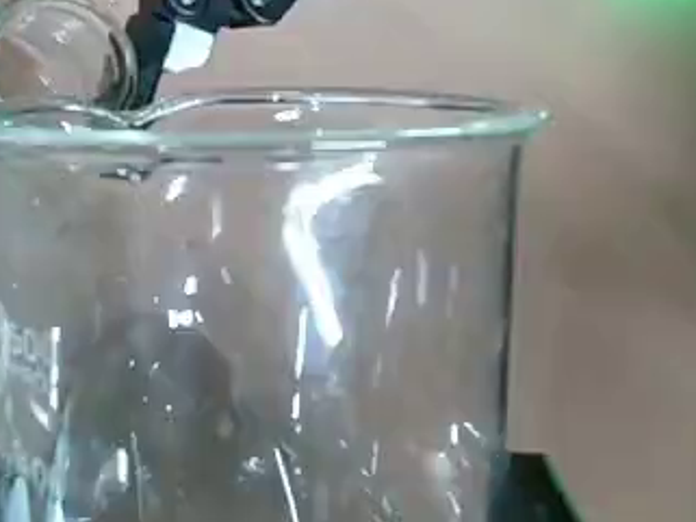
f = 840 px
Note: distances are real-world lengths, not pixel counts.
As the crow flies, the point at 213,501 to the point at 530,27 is 0.515 meters.
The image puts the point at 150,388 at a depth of 0.129 meters.
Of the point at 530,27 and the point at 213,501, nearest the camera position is the point at 213,501.
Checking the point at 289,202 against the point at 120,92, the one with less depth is the point at 289,202.
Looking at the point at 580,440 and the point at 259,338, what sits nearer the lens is the point at 259,338.
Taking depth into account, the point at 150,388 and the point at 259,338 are 0.020 meters apart.
